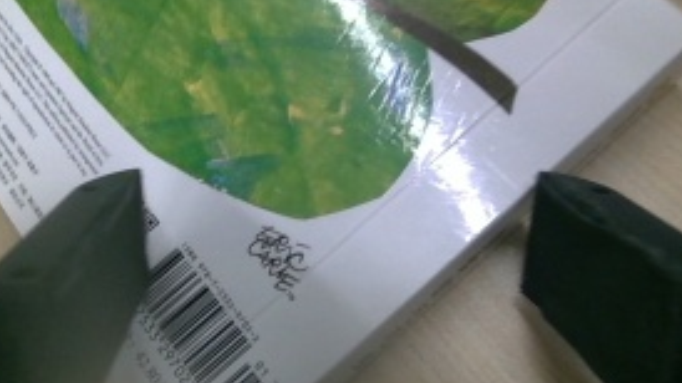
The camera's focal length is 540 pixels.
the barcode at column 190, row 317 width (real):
0.01 meters.
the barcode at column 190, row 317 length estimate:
0.02 meters.
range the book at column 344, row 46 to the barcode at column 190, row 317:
0.06 meters.
